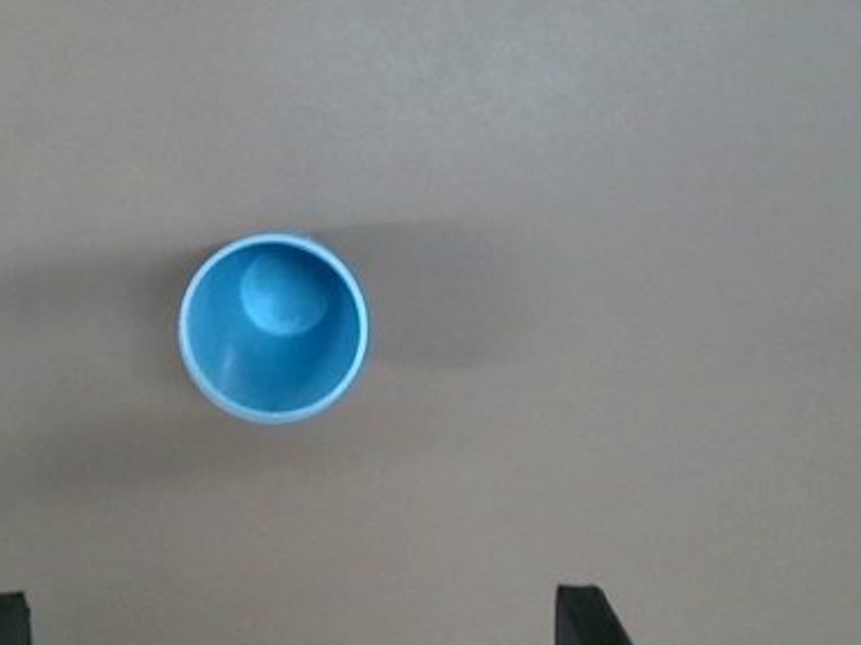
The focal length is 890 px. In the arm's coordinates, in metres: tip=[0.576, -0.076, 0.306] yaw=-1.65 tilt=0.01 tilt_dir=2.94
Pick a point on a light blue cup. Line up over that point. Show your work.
Light blue cup: pixel (272, 317)
Spot straight below the gripper: (325, 332)
Error right in the picture: about -0.028 m
Error up in the picture: about 0.004 m
Picture right, in the arm's axes = (cos(yaw), sin(yaw)) = (cos(-1.65), sin(-1.65)) = (-0.079, -0.997)
Picture up, in the arm's axes = (-sin(yaw), cos(yaw)) = (0.997, -0.079)
Move = error right * picture right + error up * picture up = -0.028 * (-0.079, -0.997) + 0.004 * (0.997, -0.079) = (0.006, 0.028) m
Goal = tip + move = (0.576, -0.076) + (0.006, 0.028) = (0.582, -0.048) m
Distance to move = sqrt(0.006^2 + 0.028^2) = 0.029 m
Lined up already (within 0.02 m)? 0.029 >= 0.02, so no
